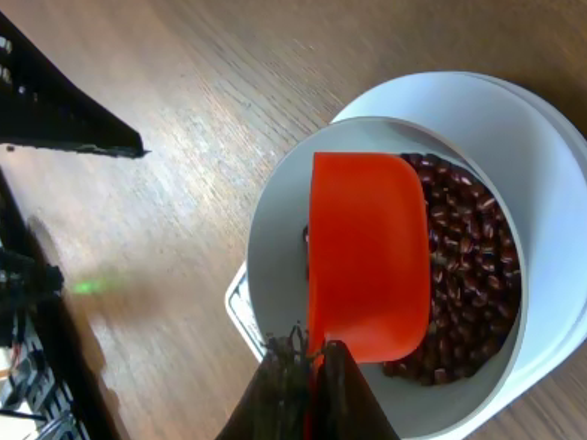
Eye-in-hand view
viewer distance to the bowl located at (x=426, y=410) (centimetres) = 18.0
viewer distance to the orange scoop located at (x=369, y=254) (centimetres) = 11.9
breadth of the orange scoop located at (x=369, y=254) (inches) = 1.2
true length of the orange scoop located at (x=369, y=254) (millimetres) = 54
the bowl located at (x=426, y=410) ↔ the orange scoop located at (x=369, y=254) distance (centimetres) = 9.5
